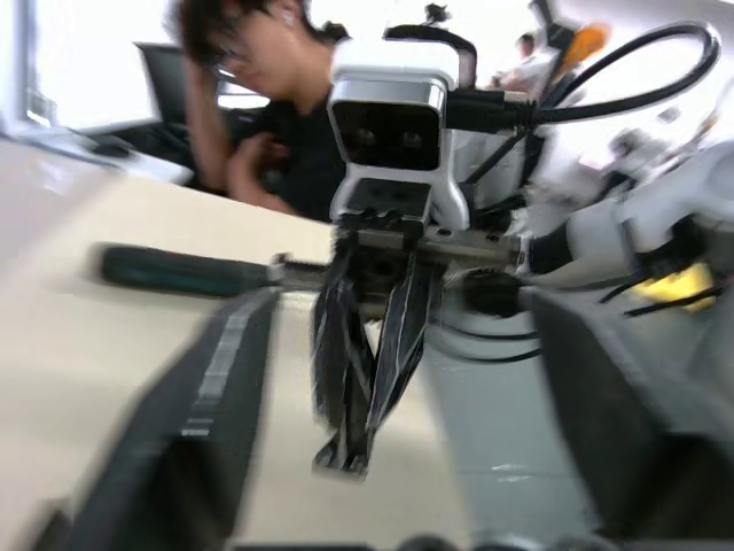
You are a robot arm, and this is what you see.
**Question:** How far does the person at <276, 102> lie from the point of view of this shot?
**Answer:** Approximately 92.0 cm.

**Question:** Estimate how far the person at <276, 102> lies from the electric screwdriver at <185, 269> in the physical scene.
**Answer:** Approximately 58.2 cm.

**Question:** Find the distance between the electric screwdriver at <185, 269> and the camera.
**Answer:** Approximately 45.1 cm.

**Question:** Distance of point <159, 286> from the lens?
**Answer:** Approximately 44.5 cm.

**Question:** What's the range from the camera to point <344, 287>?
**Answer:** Approximately 16.0 cm.

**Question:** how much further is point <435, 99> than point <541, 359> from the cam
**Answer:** Approximately 6.3 cm.

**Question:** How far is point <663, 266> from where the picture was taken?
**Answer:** Approximately 30.3 cm.

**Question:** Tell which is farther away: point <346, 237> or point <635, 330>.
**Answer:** Point <346, 237>.

